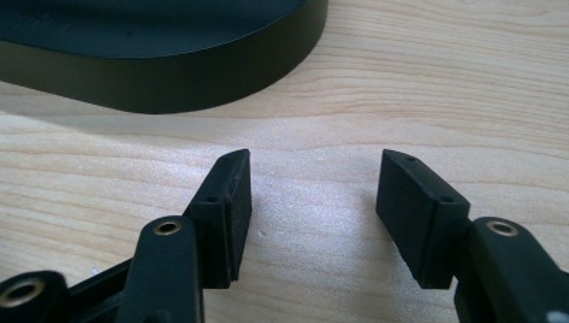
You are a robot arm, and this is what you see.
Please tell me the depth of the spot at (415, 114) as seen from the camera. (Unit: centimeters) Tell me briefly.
The spot at (415, 114) sits 13.0 centimetres from the camera.
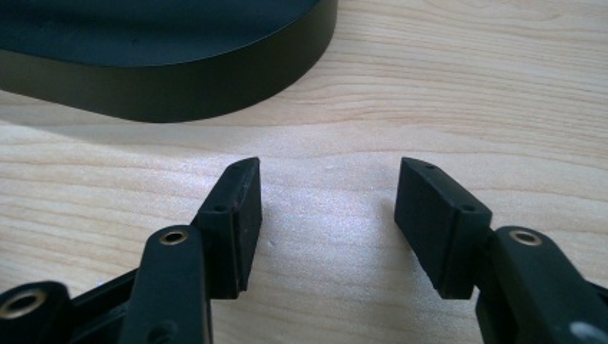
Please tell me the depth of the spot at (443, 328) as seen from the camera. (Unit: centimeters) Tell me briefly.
The spot at (443, 328) sits 9.2 centimetres from the camera.
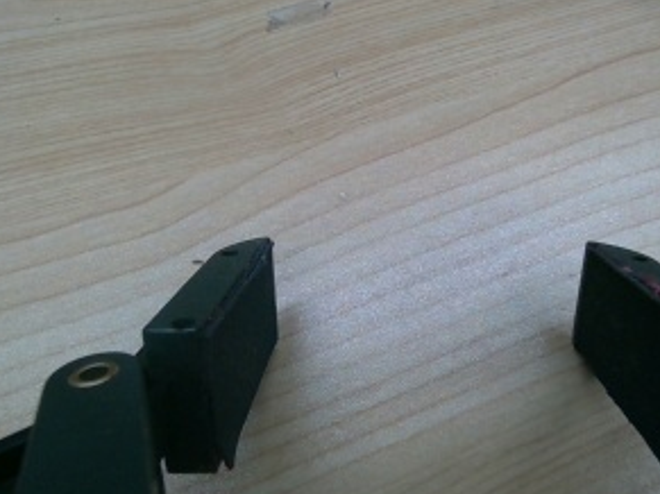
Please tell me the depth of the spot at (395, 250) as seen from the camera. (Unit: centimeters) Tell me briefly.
The spot at (395, 250) sits 11.7 centimetres from the camera.
